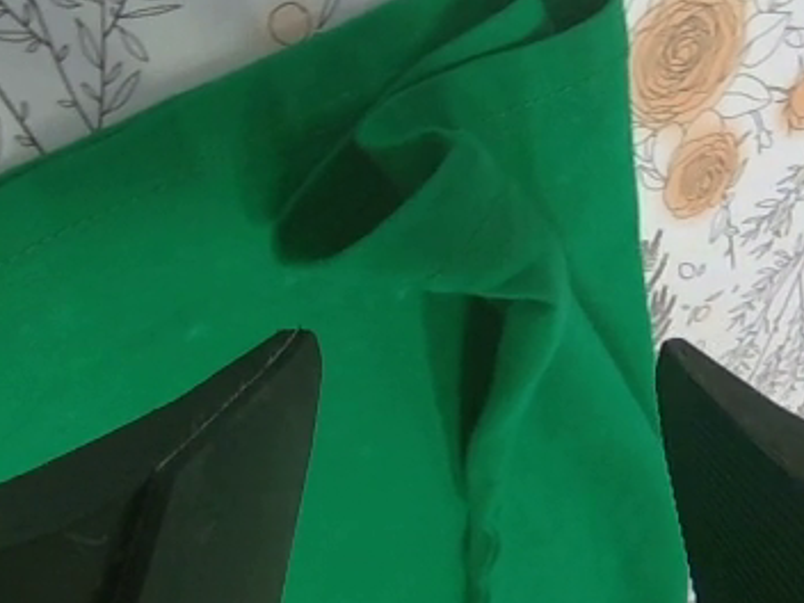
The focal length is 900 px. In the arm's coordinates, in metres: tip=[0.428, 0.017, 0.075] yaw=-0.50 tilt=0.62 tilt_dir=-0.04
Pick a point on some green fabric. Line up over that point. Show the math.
Green fabric: pixel (405, 186)
Going straight down, the gripper lands at: (337, 199)
Gap right in the image ~ 0.011 m
Gap up in the image ~ 0.004 m
Image right, in the arm's axes = (cos(yaw), sin(yaw)) = (cos(-0.50), sin(-0.50)) = (0.878, -0.479)
Image up, in the arm's axes = (-sin(yaw), cos(yaw)) = (0.479, 0.878)
Move = gap right * image right + gap up * image up = 0.011 * (0.878, -0.479) + 0.004 * (0.479, 0.878) = (0.012, -0.002) m
New position = tip + move = (0.428, 0.017) + (0.012, -0.002) = (0.440, 0.015) m
Distance to move = sqrt(0.012**2 + (-0.002)**2) = 0.012 m
Lined up before moving (within 0.02 m)? 0.012 < 0.02, so yes
